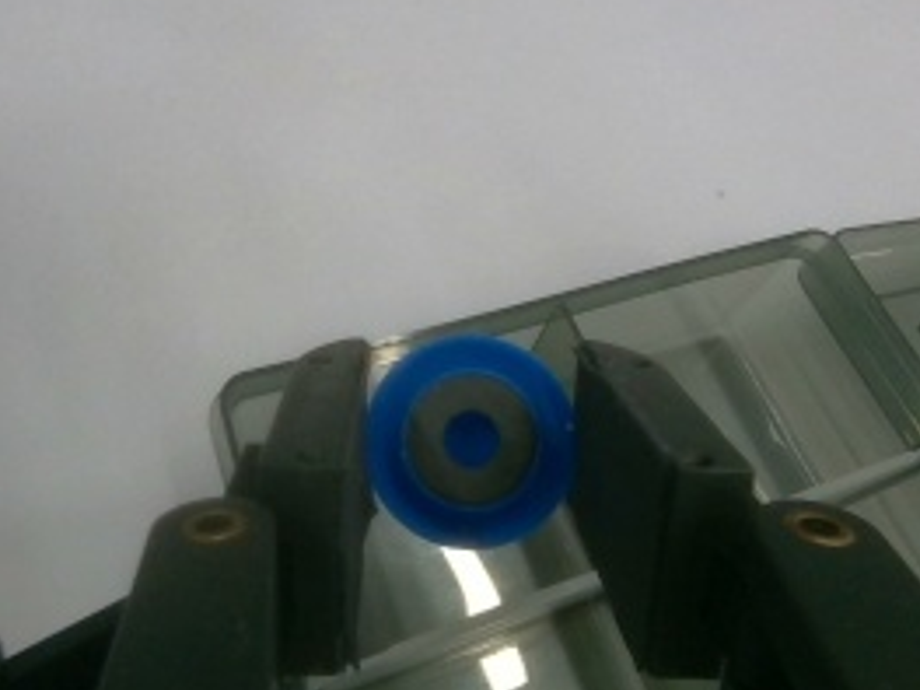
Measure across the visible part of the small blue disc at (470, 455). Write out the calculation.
Physical span ≈ 2.3 cm
Endpoints: (470, 337), (470, 544)
Span in pixels = 544 − 337 = 207 px
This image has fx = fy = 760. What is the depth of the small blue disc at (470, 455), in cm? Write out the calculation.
Distance = focal length × physical span ÷ span in pixels = 760 × 2.3 ÷ 207 = 8.4 cm
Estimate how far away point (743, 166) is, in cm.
22.4
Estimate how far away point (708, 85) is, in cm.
23.8
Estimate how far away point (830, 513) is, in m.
0.069
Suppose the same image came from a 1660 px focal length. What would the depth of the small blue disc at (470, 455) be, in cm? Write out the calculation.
Distance = focal length × physical span ÷ span in pixels = 1660 × 2.3 ÷ 207 = 18.4 cm
